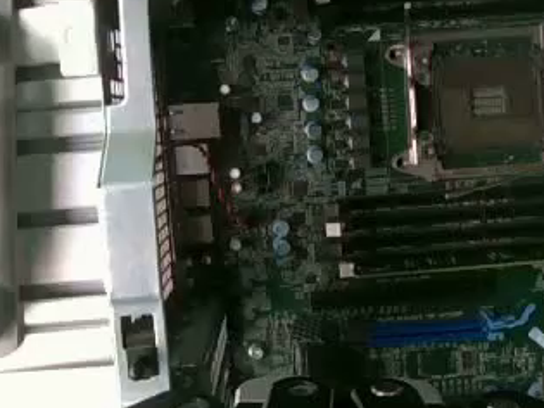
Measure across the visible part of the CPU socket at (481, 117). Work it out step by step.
Actual size ~ 7.3 cm
Edges: (475, 30), (485, 172)
Apparent size = sqrt((485 - 475)**2 + (172 - 30)**2) = 142 px
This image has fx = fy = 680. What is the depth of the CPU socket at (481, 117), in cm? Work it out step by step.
Depth = focal length * actual size / apparent size = 680 * 7.3 / 142 = 35.0 cm
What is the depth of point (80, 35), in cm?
21.7
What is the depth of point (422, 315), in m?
0.354
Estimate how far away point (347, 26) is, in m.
0.350
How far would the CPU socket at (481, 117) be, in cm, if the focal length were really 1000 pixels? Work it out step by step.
Depth = focal length * actual size / apparent size = 1000 * 7.3 / 142 = 51.4 cm
